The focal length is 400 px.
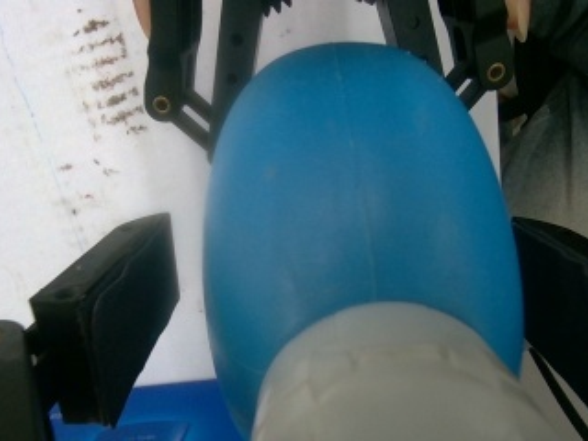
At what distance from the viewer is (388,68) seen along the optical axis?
0.255 ft

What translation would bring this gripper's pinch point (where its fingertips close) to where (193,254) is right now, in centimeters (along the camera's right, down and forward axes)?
(-8.3, 1.8, 17.3)

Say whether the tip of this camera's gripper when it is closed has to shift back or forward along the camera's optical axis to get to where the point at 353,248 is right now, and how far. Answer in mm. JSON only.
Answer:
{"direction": "back", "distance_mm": 46}

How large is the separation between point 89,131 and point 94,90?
0.088 feet

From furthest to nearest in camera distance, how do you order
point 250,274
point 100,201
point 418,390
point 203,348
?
point 203,348
point 100,201
point 250,274
point 418,390

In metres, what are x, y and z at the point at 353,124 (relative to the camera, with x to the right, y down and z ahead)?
(0.011, -0.018, 0.072)

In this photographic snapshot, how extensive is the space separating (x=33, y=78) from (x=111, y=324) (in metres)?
0.255

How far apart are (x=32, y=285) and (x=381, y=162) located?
12.66 inches

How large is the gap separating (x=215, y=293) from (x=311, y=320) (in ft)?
0.064

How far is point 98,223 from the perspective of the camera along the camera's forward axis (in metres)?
0.284

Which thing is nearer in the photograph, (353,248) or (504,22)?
(353,248)

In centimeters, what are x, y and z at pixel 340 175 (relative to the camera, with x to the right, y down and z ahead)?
(0.8, -0.8, 7.0)

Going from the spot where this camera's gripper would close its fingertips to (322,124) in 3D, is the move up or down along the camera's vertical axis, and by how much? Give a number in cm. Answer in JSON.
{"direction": "up", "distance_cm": 2.4}

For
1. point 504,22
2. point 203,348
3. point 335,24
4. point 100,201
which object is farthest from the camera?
point 203,348

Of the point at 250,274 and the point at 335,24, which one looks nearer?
the point at 250,274

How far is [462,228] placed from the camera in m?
0.069

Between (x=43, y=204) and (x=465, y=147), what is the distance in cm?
29.6

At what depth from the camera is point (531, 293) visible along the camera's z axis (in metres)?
0.086

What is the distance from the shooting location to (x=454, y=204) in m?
0.070

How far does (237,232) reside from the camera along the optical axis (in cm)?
7.2

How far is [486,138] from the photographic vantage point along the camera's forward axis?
0.249 meters

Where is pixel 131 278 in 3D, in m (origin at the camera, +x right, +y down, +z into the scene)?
(-0.032, 0.012, 0.080)

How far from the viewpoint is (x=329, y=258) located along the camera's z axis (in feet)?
0.219

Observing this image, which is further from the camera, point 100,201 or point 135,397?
point 135,397

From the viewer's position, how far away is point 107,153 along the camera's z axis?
268mm

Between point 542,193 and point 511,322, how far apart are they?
14.29 inches

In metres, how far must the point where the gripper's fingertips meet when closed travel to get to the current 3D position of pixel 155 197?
0.197
